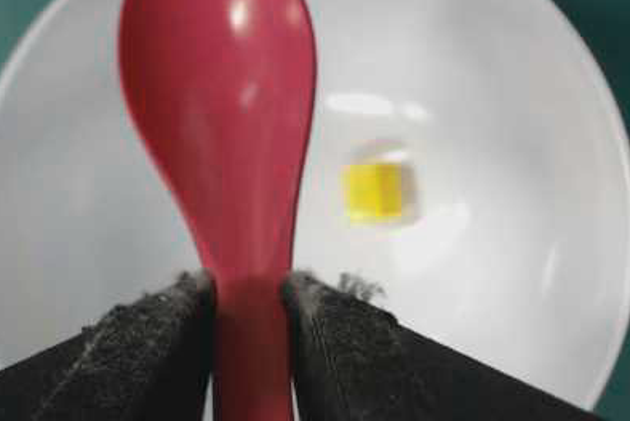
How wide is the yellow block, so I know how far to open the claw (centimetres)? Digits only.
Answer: 1.5
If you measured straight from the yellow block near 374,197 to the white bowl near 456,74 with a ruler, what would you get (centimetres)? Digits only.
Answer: 3.9
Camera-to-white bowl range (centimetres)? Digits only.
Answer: 26.1
